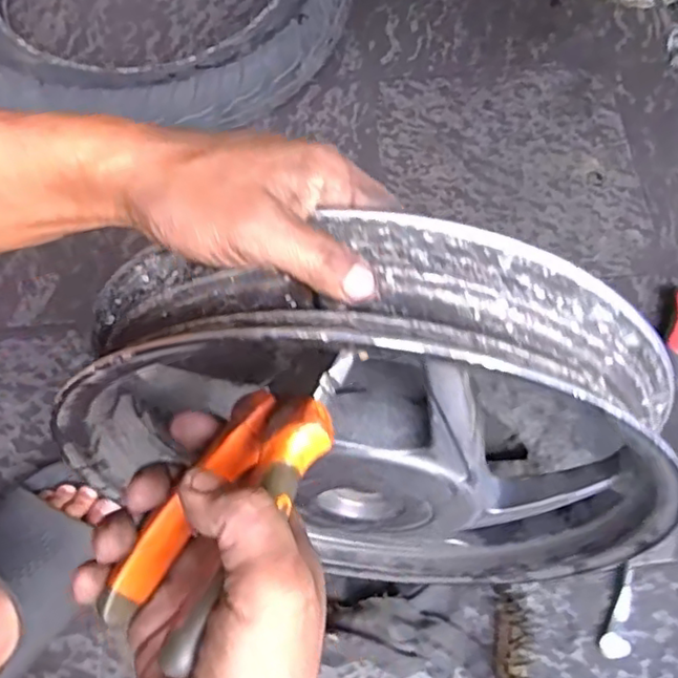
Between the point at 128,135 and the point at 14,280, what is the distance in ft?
1.633

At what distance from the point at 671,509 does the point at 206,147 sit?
31.1 cm

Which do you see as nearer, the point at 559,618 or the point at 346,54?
the point at 559,618

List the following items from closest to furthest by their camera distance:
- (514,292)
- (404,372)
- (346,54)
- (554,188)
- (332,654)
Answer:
(514,292) < (404,372) < (332,654) < (554,188) < (346,54)

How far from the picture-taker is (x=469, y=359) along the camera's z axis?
0.268 m

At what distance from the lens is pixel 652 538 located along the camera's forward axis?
16.07 inches

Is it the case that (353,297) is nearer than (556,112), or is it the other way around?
(353,297)

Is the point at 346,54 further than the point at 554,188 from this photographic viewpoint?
Yes

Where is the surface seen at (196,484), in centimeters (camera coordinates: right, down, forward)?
(-5.3, 5.5, 25.0)

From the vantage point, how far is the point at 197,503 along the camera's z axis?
245 millimetres

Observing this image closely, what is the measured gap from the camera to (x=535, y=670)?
0.563 meters

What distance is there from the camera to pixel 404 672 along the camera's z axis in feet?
1.784

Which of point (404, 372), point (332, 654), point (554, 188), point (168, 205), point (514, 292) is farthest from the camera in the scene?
point (554, 188)

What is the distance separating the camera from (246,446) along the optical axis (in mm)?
299

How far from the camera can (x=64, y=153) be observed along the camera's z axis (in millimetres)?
283

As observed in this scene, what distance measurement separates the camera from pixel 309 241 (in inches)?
11.03

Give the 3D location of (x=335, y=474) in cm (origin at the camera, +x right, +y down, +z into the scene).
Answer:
(-0.2, 8.0, 38.7)

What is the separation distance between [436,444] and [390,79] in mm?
593

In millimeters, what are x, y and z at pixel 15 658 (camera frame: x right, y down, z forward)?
(-267, 265, 553)

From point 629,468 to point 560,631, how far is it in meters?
0.258

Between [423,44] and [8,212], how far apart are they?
0.672 meters

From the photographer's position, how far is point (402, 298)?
30.6cm

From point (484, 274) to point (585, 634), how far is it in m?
0.417
